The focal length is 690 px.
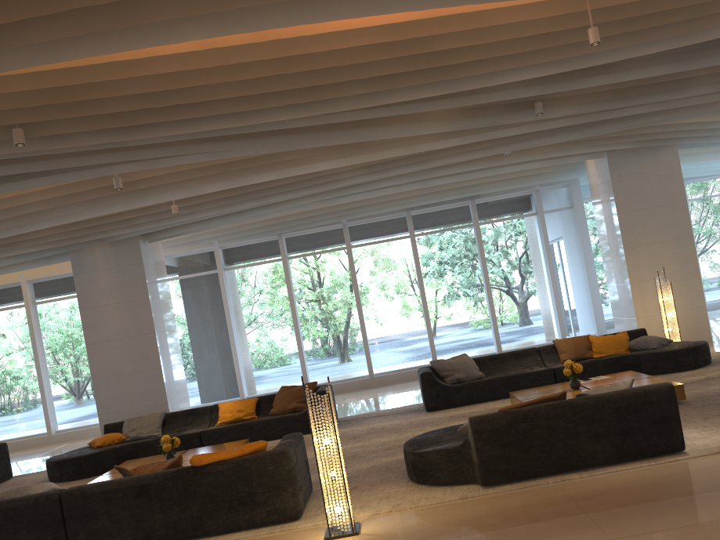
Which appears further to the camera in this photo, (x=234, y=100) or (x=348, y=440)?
(x=348, y=440)

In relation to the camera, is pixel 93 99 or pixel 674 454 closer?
pixel 674 454

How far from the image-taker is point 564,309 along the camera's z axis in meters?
14.7

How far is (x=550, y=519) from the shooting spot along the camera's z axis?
14.8ft

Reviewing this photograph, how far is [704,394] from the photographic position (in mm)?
7490

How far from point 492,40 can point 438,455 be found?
3.68 meters

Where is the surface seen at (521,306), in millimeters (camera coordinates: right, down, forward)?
(3448, 770, 14706)

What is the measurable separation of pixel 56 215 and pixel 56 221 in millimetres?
242

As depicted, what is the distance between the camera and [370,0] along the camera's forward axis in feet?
15.4

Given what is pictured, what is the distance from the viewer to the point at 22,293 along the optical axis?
1516 cm

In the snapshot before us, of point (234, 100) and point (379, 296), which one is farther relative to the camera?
point (379, 296)

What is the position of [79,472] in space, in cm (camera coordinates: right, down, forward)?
(-381, 275, 947)

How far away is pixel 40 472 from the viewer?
10804mm

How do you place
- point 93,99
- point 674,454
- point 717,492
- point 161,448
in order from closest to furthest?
point 717,492, point 674,454, point 93,99, point 161,448

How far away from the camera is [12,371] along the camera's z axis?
49.5 feet

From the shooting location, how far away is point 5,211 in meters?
9.57

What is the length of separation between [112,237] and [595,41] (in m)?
8.65

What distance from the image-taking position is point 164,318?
12963 mm

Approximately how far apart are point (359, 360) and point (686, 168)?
964 cm

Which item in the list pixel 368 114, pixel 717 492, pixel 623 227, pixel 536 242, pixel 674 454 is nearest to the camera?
pixel 717 492

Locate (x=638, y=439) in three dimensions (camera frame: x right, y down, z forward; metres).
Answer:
(2.22, 1.34, 5.39)

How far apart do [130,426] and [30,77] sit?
594cm

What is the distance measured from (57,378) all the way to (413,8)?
1300cm
